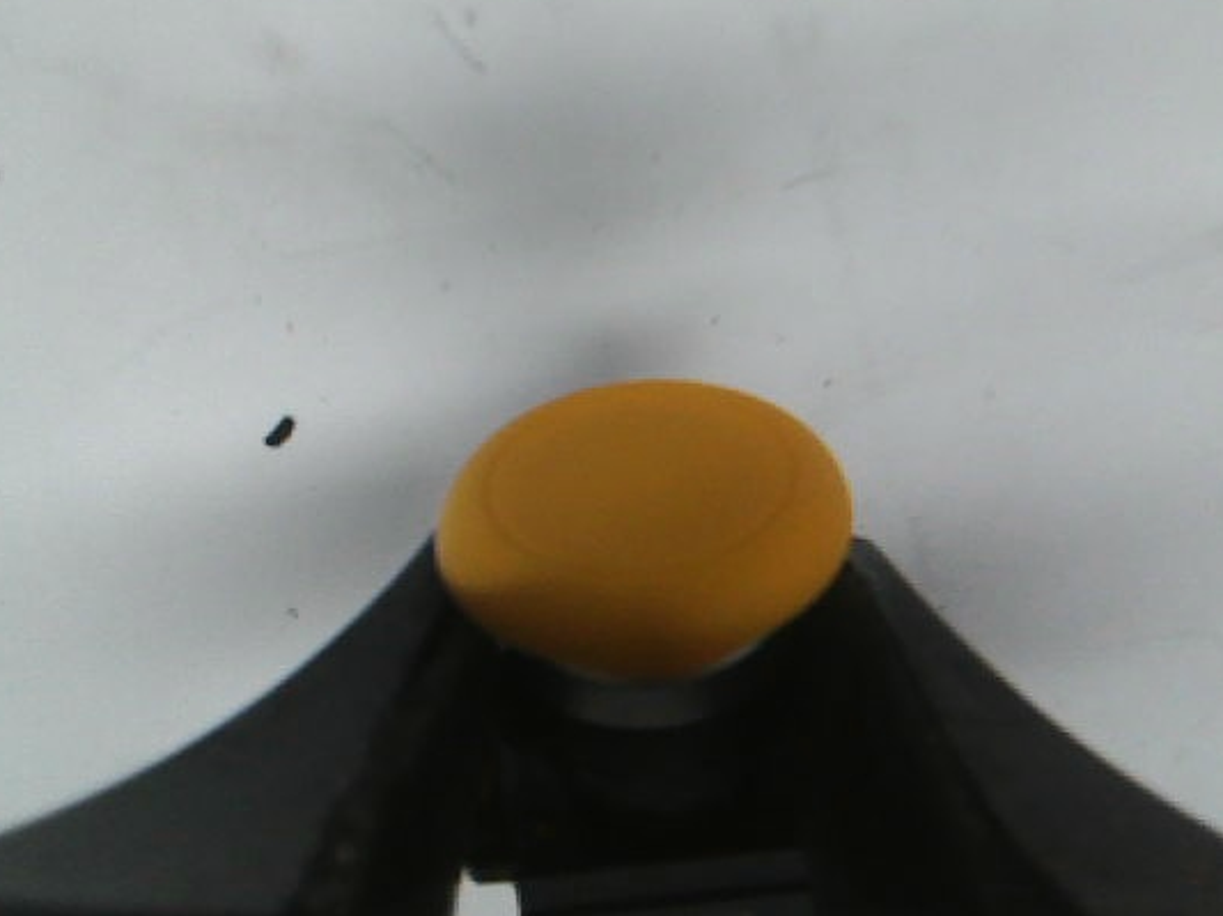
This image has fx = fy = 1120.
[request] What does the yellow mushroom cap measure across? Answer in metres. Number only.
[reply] 0.039
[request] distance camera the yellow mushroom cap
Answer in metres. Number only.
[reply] 0.104
